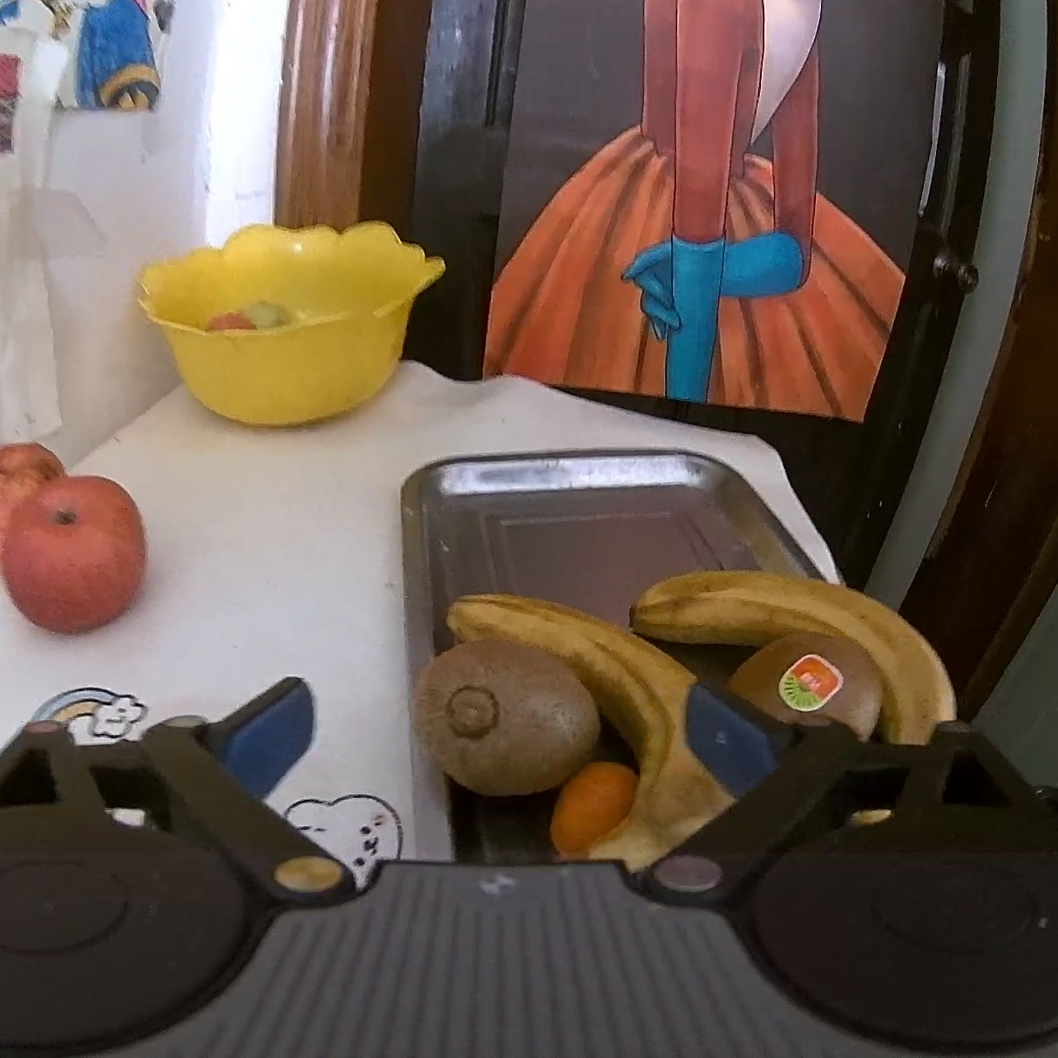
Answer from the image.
From the camera's view, would pushing the blotchy orange-red apple seen at x=76, y=540 on its right side make it slide toward the brown kiwi seen at x=502, y=714?
no

Where should a robot be, right or left of the blotchy orange-red apple seen at x=76, y=540, to pull it away from the side edge of the picture it's nearest?
right

If this photo were flipped left-to-right, on which side would the yellow bowl seen at x=347, y=288 appear, left or right?
right

